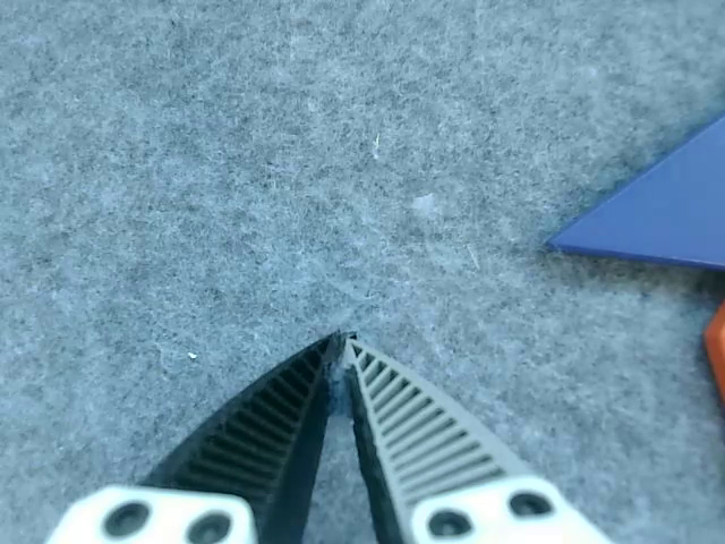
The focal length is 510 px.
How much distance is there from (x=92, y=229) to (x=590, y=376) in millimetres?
151

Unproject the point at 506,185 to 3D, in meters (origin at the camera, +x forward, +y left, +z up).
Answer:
(0.139, -0.040, 0.024)

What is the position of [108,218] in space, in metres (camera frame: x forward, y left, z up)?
(0.161, 0.079, 0.017)

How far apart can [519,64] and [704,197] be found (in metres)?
0.059

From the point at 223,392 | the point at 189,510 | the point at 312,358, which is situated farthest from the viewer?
the point at 223,392

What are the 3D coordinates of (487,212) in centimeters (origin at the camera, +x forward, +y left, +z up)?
(13.9, -3.4, 1.6)

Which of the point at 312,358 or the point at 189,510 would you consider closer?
the point at 189,510

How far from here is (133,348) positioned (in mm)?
153

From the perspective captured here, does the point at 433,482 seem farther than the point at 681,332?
No

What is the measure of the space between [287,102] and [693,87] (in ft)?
0.365

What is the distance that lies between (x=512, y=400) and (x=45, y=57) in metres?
0.185

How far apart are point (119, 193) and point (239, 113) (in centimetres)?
4.6

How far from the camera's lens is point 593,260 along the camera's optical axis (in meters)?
0.134

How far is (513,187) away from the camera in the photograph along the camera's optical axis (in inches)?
5.48

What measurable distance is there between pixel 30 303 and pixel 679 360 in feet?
0.609

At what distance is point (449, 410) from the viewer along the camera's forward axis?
10.0cm

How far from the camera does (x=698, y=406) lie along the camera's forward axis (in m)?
0.125

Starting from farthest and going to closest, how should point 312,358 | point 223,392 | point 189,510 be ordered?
1. point 223,392
2. point 312,358
3. point 189,510

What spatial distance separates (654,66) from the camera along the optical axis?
136 millimetres

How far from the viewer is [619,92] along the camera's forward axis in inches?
5.39

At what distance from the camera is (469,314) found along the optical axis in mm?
137

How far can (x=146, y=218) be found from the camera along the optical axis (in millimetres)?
159

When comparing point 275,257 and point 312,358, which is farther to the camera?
point 275,257
